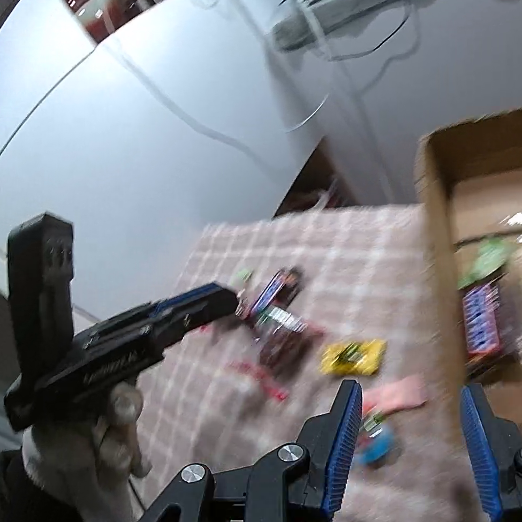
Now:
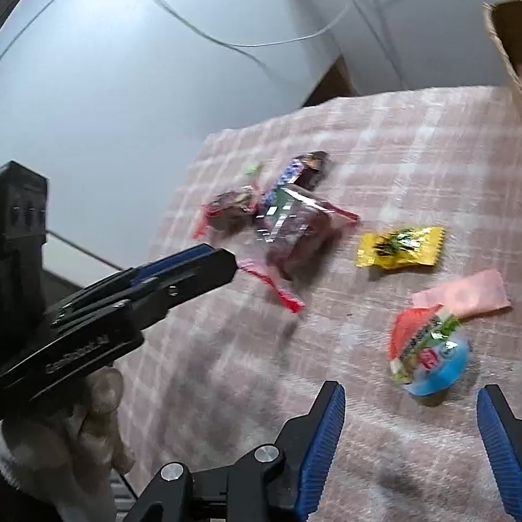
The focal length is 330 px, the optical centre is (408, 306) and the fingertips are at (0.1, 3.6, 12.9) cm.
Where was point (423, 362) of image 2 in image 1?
[363, 441]
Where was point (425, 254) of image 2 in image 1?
[370, 362]
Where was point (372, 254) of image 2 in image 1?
[333, 360]
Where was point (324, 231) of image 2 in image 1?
[300, 340]
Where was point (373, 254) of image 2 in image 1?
[334, 360]
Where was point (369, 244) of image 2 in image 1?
[332, 352]
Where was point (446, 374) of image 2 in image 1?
[377, 450]
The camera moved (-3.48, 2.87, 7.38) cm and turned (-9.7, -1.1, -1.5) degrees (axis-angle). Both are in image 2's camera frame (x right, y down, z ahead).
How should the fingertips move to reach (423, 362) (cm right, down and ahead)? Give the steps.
Match in image 1: (363, 441)
Lens distortion: too large to triangulate
Estimated depth ~ 14.5 cm
Right of the camera = (x - centre x) * depth / focal length = (423 - 408) * 14.5 / 330 = 0.7 cm
Down from the camera = (y - centre y) * depth / focal length = (362 - 306) * 14.5 / 330 = 2.5 cm
From the fingertips = (right, down, depth) - fingertips = (0.7, 2.5, 14.5) - (0.1, 3.6, 12.9) = (0.6, -1.1, 1.6) cm
Would the fingertips close on that exact spot? no
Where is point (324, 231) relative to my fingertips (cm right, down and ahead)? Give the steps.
Match in image 1: (300, 340)
Lens distortion: too large to triangulate
Estimated depth ~ 19.3 cm
Right of the camera ~ -5.1 cm
Down from the camera ~ -4.6 cm
From the fingertips = (right, down, depth) - fingertips = (-5.1, -4.6, 19.3) - (0.1, 3.6, 12.9) = (-5.2, -8.2, 6.4) cm
Would the fingertips close on that exact spot? no
